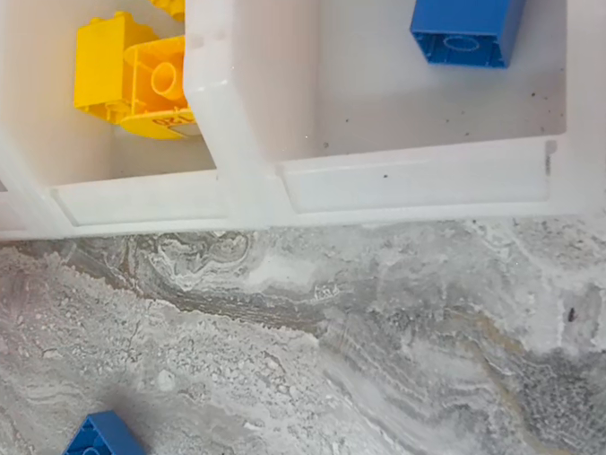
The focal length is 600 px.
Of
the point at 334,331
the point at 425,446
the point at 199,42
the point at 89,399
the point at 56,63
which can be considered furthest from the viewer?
the point at 89,399

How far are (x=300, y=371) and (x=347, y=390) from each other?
0.023m

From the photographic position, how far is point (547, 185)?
20.2cm

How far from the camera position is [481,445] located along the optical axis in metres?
0.234

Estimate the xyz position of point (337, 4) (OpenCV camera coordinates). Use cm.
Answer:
(1.4, -9.2, 28.0)

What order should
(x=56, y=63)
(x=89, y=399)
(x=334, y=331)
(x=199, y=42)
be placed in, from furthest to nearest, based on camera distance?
(x=89, y=399) > (x=56, y=63) > (x=334, y=331) > (x=199, y=42)

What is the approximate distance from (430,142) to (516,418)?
0.105 meters

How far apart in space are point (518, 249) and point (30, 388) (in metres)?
0.271

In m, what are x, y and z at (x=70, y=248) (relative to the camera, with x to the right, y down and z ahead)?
(-0.134, 0.012, 0.336)

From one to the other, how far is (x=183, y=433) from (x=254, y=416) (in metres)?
0.042

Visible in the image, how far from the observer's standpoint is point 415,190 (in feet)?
0.715

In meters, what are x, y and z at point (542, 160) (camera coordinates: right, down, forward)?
(0.073, -0.018, 0.198)

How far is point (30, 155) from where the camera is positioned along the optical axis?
275 mm

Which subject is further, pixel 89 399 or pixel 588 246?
pixel 89 399

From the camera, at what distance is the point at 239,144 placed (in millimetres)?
224

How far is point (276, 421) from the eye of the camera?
0.885ft

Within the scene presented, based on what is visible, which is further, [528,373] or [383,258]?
[383,258]

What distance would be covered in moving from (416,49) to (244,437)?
0.176 m

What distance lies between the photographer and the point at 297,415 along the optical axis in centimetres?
26.6

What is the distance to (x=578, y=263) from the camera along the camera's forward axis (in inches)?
9.04

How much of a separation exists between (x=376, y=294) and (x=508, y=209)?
69mm

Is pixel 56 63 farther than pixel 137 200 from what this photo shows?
Yes

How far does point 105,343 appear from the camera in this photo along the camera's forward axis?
0.316 meters
